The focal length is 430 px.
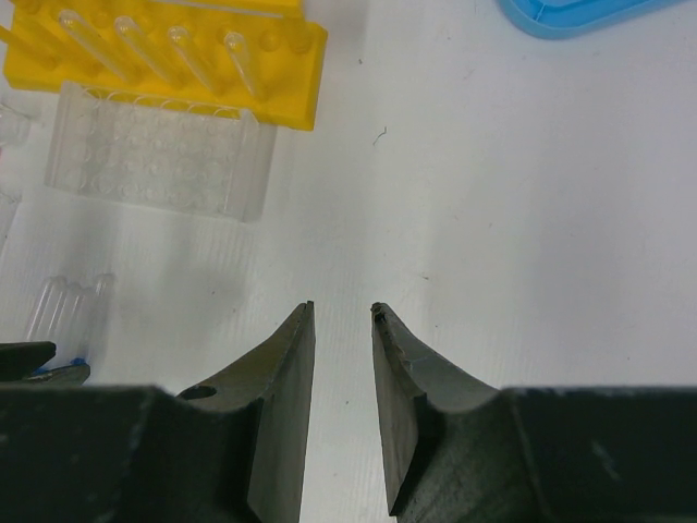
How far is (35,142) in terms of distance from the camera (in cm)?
32.4

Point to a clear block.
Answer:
(163,163)

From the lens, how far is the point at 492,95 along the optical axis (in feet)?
1.05

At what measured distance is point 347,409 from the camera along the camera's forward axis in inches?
12.39

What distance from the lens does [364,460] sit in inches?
12.34

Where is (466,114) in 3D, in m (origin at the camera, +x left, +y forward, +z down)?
(-0.089, 0.320, -0.112)

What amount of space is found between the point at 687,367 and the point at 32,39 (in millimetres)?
542

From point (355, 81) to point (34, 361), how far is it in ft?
0.97

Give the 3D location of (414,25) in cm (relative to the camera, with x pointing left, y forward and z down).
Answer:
(-5.0, 32.2, -18.1)

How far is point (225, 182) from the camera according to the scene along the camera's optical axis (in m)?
0.32

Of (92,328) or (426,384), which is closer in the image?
(426,384)

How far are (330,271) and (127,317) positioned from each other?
0.16m

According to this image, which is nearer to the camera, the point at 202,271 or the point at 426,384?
the point at 426,384

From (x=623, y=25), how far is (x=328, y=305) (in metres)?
0.31

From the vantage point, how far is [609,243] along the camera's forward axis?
1.034ft

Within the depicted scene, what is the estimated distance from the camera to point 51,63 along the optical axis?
31.0 cm

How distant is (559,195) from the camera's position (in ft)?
1.04
